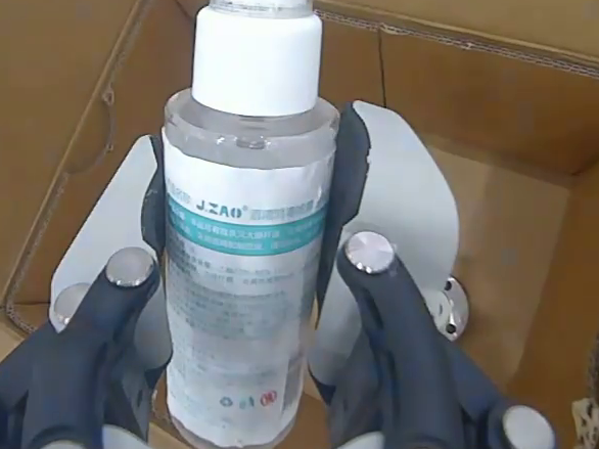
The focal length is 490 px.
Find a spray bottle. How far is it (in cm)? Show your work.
Location: (251, 134)
Edge pixels: (163, 144), (332, 163)
Size in the image = √((332 − 163)² + (163 − 144)²) = 170 px
Real size ≈ 3.7 cm
Depth = focal length × real size / size in the image = 490 × 3.7 / 170 = 10.7 cm
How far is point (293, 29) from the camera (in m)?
0.100
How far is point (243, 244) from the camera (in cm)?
10.6
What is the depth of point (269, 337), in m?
0.116
